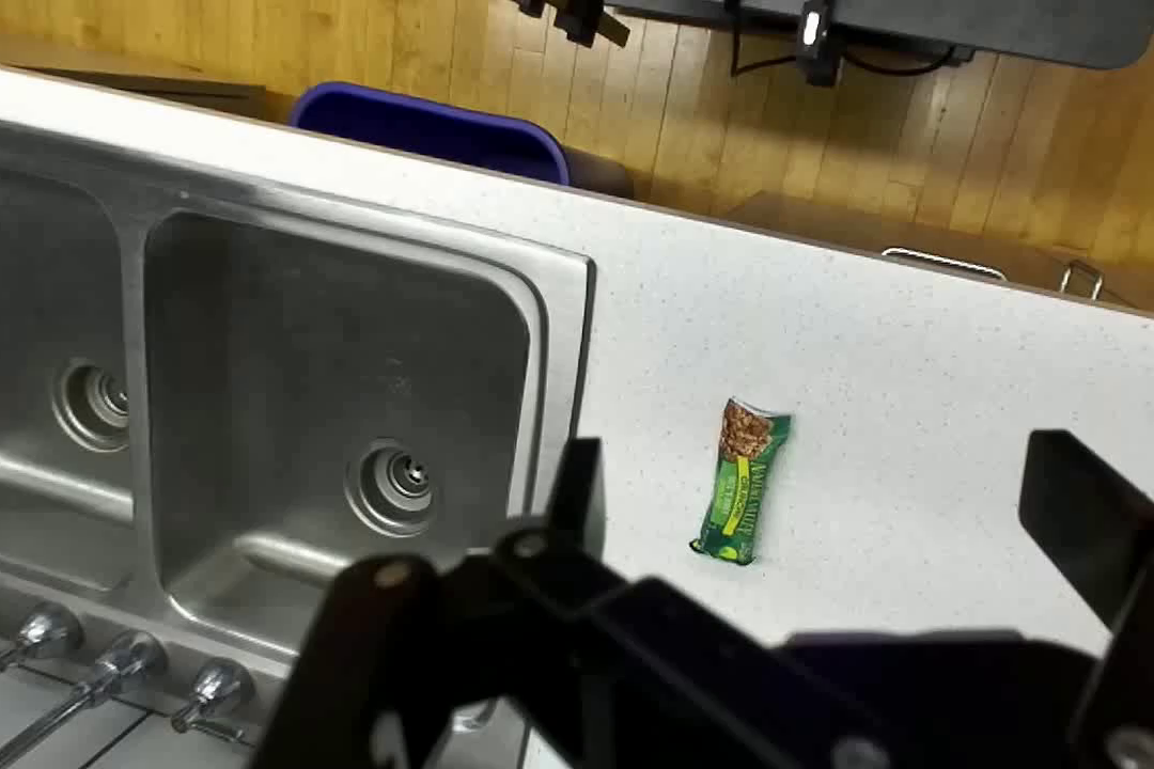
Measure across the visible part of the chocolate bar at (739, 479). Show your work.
True span ≈ 12.4 cm
Edge pixels: (718, 559), (759, 410)
Span in the image = √((759 − 718)² + (559 − 410)²) = 155 px
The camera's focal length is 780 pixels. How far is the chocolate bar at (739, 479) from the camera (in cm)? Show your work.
Distance from the camera = focal length × true span ÷ span in the image = 780 × 12.4 ÷ 155 = 62.4 cm
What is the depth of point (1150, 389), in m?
0.53
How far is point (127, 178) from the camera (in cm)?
65.5
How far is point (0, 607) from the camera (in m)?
0.83
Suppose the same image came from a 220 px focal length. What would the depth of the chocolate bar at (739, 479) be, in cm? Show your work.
Distance from the camera = focal length × true span ÷ span in the image = 220 × 12.4 ÷ 155 = 17.6 cm
